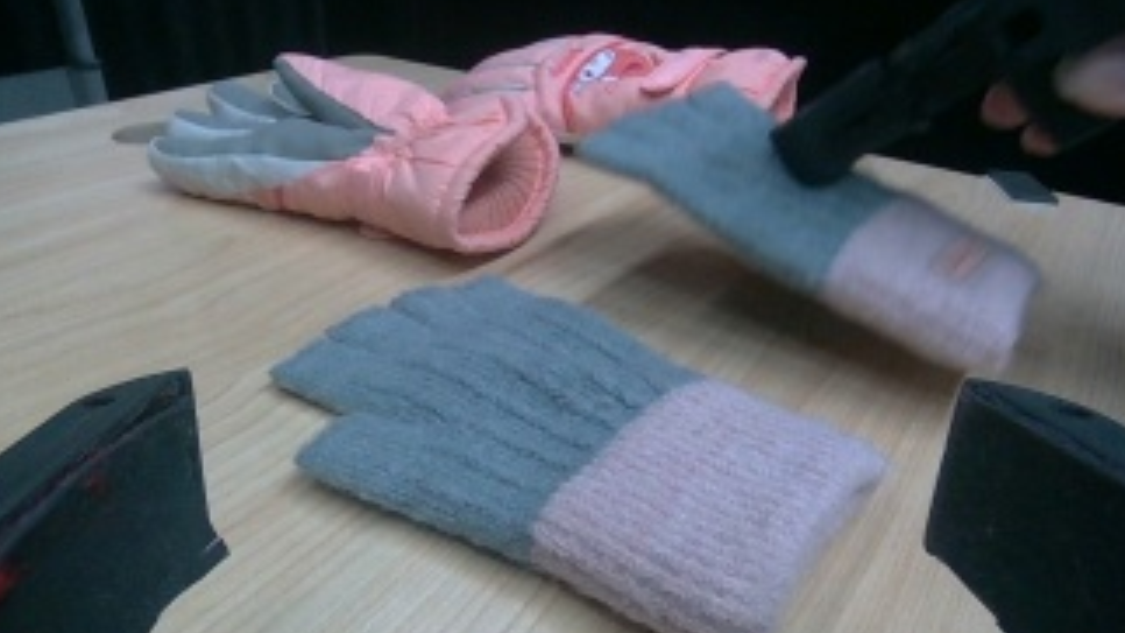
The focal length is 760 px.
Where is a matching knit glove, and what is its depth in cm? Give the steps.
Pixel: (847, 239)
Edge pixels: (631, 117), (1019, 333)
Apparent size = √((1019 - 631)² + (333 - 117)²) = 444 px
Real size ≈ 14.5 cm
Distance from the camera = focal length · real size / apparent size = 760 · 14.5 / 444 = 24.8 cm
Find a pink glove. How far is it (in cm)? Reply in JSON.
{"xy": [585, 78], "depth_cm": 41.5}
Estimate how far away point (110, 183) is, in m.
0.375
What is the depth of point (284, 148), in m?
0.330
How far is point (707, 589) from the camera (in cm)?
14.7
